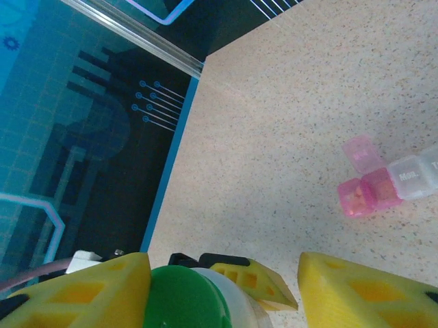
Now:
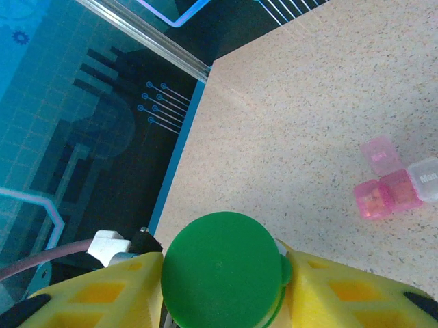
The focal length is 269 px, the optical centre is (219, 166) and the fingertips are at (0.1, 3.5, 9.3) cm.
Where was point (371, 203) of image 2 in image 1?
[354, 201]
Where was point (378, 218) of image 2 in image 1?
[361, 216]
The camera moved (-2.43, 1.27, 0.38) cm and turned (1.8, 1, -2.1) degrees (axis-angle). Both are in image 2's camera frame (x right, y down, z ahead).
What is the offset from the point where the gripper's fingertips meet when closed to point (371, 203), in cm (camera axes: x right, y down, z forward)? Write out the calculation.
In image 1: (354, 201)
Lens distortion: small
With the camera's turn undone = (354, 201) rotated by (-1.8, -1, 2.1) degrees = (347, 214)
Disparity in x = 347 − 371 = -24 px
Pixels from centre = 347 − 219 = 128 px
Depth = (focal length × move right − pixels from centre × move ahead) / disparity = (269 × (-2.43) − 128 × 0.38) / (-24) = (-653.67 − 48.64) / (-24) = -702.31 / (-24) = 29.3 cm
Right of the camera ≈ 16.7 cm
Down from the camera ≈ 4.1 cm
Offset = (right, down, depth) − fingertips = (16.7, 4.1, 29.3) − (0.1, 3.5, 9.3) = (16.6, 0.6, 20.0) cm
If I closed now, would that point be between the fingertips? no
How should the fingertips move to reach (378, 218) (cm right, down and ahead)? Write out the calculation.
In image 1: (361, 216)
Lens distortion: small
With the camera's turn undone = (361, 216) rotated by (-1.8, -1, 2.1) degrees = (354, 229)
Disparity in x = 354 − 378 = -24 px
Pixels from centre = 354 − 219 = 135 px
Depth = (focal length × move right − pixels from centre × move ahead) / disparity = (269 × (-2.43) − 135 × 0.38) / (-24) = (-653.67 − 51.3) / (-24) = -704.97 / (-24) = 29.4 cm
Right of the camera = (x − centre x) × depth / focal length = (378 − 219) × 29.4 / 269 = 17.4 cm
Down from the camera = (y − centre y) × depth / focal length = (218 − 166) × 29.4 / 269 = 5.7 cm
Offset = (right, down, depth) − fingertips = (17.4, 5.7, 29.4) − (0.1, 3.5, 9.3) = (17.3, 2.2, 20.1) cm
If I closed now, would that point be between the fingertips? no
